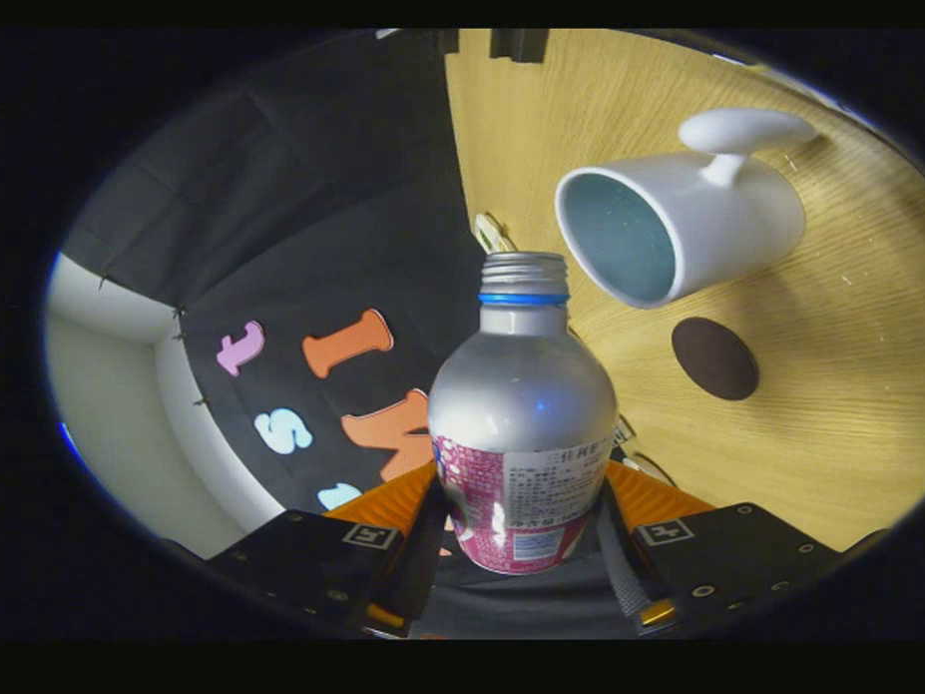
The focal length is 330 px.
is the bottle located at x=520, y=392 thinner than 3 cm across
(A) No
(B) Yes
A
